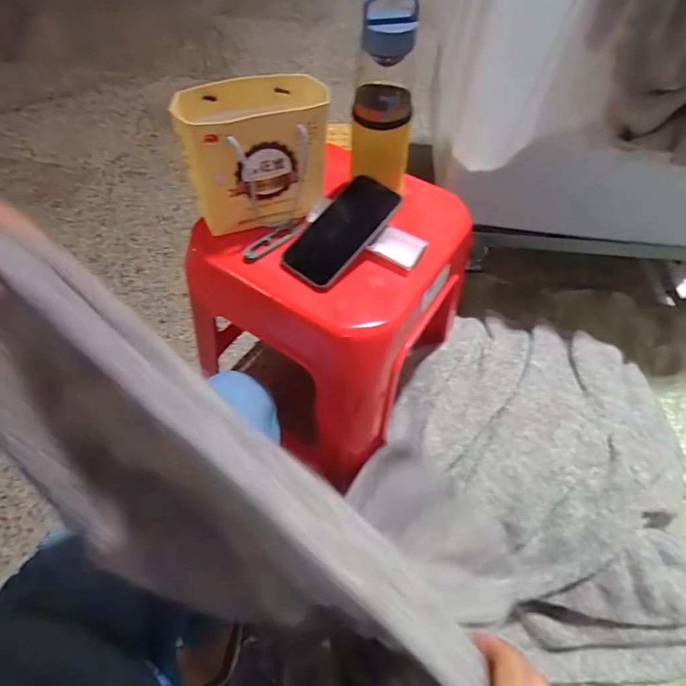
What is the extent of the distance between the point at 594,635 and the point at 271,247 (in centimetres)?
76.8

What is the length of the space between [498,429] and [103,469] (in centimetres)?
57.6

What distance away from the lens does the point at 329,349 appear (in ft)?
1.990

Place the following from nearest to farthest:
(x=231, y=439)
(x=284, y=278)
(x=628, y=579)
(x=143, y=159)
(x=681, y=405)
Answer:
(x=231, y=439) < (x=284, y=278) < (x=628, y=579) < (x=681, y=405) < (x=143, y=159)

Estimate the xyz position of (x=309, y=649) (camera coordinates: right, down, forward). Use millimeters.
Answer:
(-55, 488, 722)

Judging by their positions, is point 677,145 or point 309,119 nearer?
point 309,119

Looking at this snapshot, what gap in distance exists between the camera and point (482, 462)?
0.681m

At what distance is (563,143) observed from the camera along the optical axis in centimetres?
81.3

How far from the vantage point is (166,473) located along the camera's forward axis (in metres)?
0.325

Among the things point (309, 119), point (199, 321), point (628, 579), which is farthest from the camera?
point (628, 579)

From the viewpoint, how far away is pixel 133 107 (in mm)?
1410

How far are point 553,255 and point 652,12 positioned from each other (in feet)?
1.892

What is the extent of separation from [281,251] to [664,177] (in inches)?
30.82

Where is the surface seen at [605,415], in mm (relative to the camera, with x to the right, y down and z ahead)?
(403, 111, 696)

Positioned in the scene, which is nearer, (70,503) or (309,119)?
(70,503)

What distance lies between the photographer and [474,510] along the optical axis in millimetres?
647

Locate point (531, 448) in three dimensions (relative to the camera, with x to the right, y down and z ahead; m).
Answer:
(0.281, 0.157, 0.677)

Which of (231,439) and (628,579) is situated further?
(628,579)

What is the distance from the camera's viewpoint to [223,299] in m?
0.569

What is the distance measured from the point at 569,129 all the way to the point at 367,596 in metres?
0.831

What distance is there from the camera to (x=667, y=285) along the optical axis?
1.163m

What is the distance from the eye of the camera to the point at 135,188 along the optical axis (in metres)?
1.271

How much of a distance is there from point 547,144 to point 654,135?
0.174 metres
